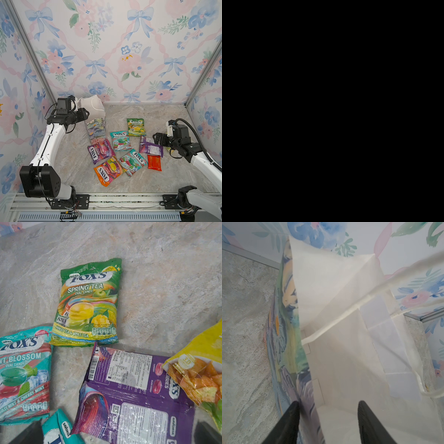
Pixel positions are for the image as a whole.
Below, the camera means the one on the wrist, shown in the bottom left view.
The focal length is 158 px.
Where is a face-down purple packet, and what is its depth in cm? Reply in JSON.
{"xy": [138, 401], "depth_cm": 21.5}
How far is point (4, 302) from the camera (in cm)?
39.3
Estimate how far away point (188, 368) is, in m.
0.213
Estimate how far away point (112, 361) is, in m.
0.241
